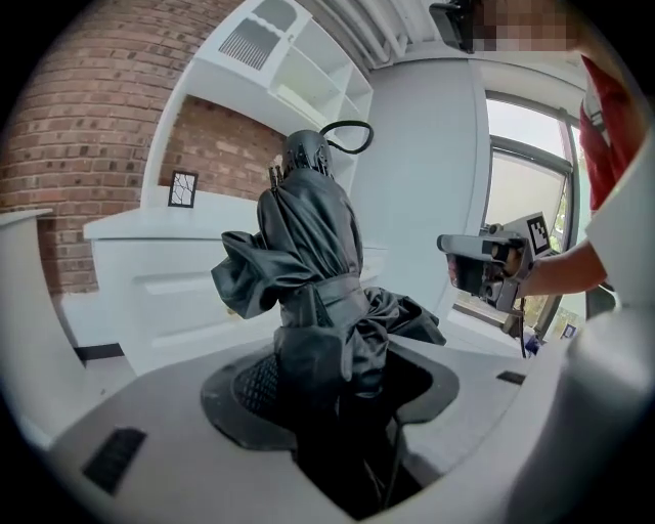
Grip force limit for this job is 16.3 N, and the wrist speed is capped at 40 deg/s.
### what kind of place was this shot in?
Indoor room with white furniture and a brick wall

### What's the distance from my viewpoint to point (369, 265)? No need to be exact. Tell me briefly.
About 0.69 meters.

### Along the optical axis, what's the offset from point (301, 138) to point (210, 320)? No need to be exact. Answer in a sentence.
Point (210, 320) is 0.11 meters farther back.

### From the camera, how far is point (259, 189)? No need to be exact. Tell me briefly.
0.81 meters from the camera.

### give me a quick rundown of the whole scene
A black folded umbrella stands upright in the middle of a wide-angle view, with white cabinets and shelves against a brick wall behind it. On the right, a person in a red top holds a grey handheld device with a black-and-white marker on it, near a large window.

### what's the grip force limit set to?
The grip force limit is 16.3 N.

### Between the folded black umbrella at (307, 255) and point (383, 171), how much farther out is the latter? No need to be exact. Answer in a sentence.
Depth difference is 1.01 meters.

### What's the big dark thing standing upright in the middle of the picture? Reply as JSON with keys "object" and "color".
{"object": "folded umbrella", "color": "black"}

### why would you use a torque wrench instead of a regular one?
A torque wrench lets you tighten a fastener to a set torque, so it's neither too loose nor overtightened.

